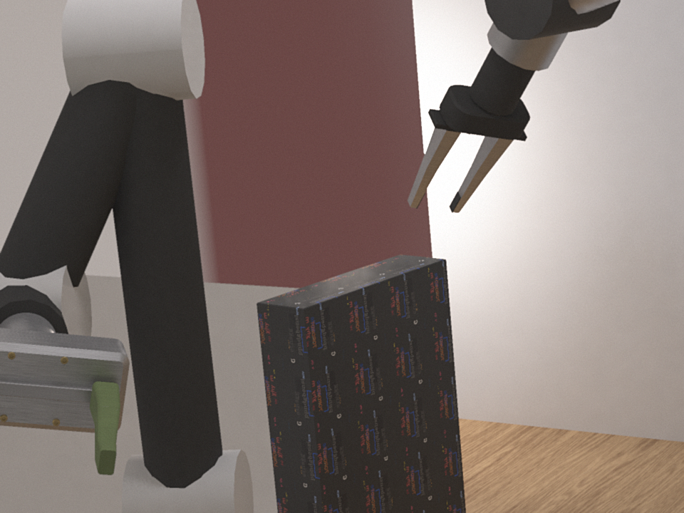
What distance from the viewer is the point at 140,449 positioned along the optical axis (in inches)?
202.18

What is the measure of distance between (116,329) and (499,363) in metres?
4.61

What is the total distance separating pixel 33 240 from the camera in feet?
4.23

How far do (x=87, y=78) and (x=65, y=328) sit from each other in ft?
0.60

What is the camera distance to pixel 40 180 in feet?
4.25

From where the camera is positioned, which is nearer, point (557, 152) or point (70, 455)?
point (557, 152)

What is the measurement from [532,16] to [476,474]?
58.8cm

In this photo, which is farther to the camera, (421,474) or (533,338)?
(533,338)

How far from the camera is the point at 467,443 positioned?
203.7 centimetres

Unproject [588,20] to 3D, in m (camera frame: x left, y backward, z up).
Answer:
(-0.220, -1.579, 0.210)

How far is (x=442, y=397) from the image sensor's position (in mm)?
1636

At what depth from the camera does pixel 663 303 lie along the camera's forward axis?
1.95m

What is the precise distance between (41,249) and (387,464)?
17.16 inches

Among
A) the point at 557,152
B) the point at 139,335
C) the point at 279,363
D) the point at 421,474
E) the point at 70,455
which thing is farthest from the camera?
the point at 70,455

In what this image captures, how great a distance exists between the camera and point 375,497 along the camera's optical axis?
157.5 cm

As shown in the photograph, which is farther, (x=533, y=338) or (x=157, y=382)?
(x=533, y=338)

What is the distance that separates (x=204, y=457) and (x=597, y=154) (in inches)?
29.73

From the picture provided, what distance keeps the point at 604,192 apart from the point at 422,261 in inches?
16.07

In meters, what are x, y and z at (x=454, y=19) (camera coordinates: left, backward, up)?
(-0.127, -2.013, 0.269)

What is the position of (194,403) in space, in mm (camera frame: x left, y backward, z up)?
(112, -1350, -112)

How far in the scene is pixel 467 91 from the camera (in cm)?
166.2

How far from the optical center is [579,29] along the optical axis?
5.238ft

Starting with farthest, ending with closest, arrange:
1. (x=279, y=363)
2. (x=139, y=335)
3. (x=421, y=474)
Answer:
1. (x=421, y=474)
2. (x=279, y=363)
3. (x=139, y=335)
